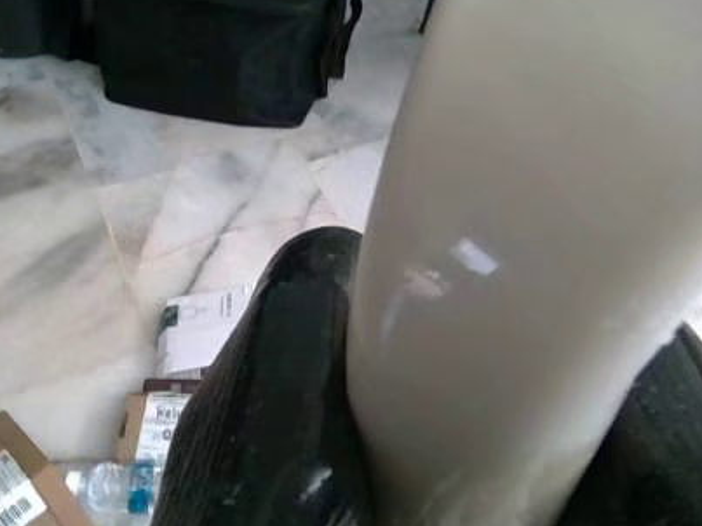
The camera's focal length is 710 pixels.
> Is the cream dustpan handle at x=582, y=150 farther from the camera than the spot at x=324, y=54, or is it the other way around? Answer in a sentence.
Of the cream dustpan handle at x=582, y=150 and the spot at x=324, y=54, the camera is farther from the spot at x=324, y=54.
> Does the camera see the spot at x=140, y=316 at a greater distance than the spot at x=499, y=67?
yes
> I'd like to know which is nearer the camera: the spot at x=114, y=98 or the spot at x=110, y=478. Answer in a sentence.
Looking at the spot at x=114, y=98 and the spot at x=110, y=478, what sits nearer the lens is the spot at x=110, y=478.
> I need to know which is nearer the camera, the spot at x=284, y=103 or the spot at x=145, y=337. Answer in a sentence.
Of the spot at x=284, y=103 and the spot at x=145, y=337, nearest the camera position is the spot at x=145, y=337.
